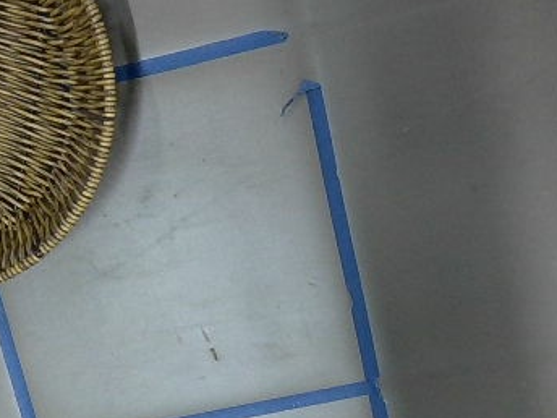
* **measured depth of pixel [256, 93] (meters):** 0.47
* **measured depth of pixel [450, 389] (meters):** 0.50
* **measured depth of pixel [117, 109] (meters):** 0.48
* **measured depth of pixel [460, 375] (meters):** 0.49
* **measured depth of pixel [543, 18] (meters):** 0.46
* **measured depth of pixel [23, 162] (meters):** 0.48
